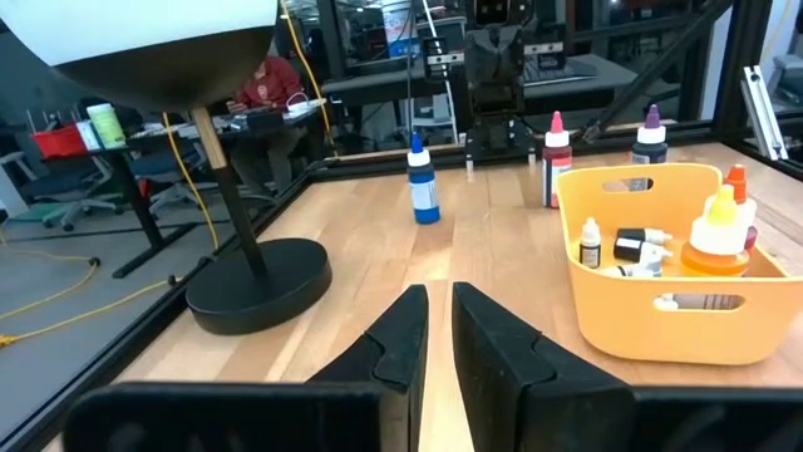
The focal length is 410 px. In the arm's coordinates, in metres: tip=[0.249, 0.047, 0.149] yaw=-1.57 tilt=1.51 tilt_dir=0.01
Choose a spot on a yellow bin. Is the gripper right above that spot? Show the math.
Yellow bin: pixel (732, 337)
Going straight down, the gripper lands: below the image
Gap right in the image ≈ 0.185 m
Gap up in the image ≈ 0.122 m
Image right, in the arm's axes = (cos(yaw), sin(yaw)) = (cos(-1.57), sin(-1.57)) = (0.001, -1.000)
Image up, in the arm's axes = (-sin(yaw), cos(yaw)) = (1.000, 0.001)
Move = gap right × image right + gap up × image up = 0.185 × (0.001, -1.000) + 0.122 × (1.000, 0.001) = (0.122, -0.185) m
Target = tip + move = (0.249, 0.047) + (0.122, -0.185) = (0.371, -0.138) m
Distance to move = √(0.122² + (-0.185)²) = 0.222 m
Lined up (within 0.02 m)? 0.222 ≥ 0.02, so no
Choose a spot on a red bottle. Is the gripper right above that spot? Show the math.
Red bottle: pixel (553, 161)
Going straight down, the gripper lands: below the image
Gap right in the image ≈ 0.160 m
Gap up in the image ≈ 0.400 m
Image right, in the arm's axes = (cos(yaw), sin(yaw)) = (cos(-1.57), sin(-1.57)) = (0.001, -1.000)
Image up, in the arm's axes = (-sin(yaw), cos(yaw)) = (1.000, 0.001)
Move = gap right × image right + gap up × image up = 0.160 × (0.001, -1.000) + 0.400 × (1.000, 0.001) = (0.400, -0.160) m
Target = tip + move = (0.249, 0.047) + (0.400, -0.160) = (0.649, -0.113) m
Distance to move = √(0.400² + (-0.160)²) = 0.431 m
Lined up (within 0.02 m)? 0.431 ≥ 0.02, so no
